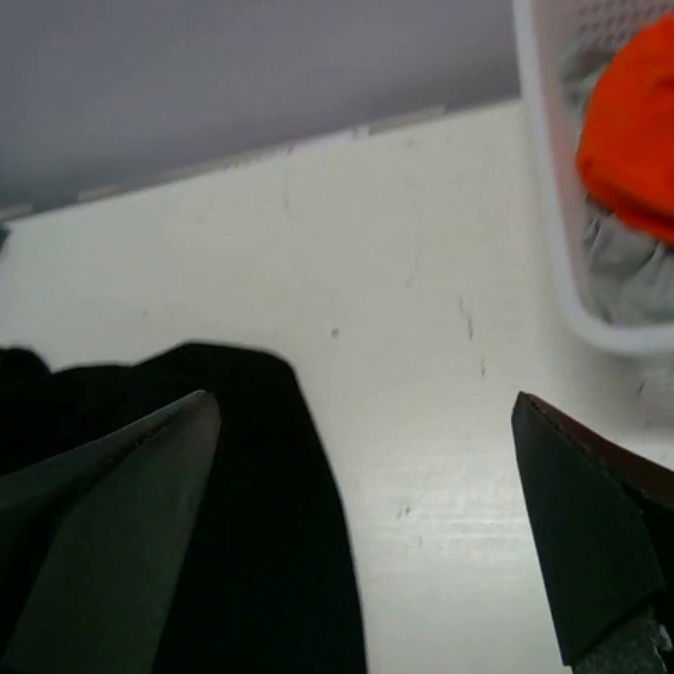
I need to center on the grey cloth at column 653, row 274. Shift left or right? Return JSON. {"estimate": "right"}
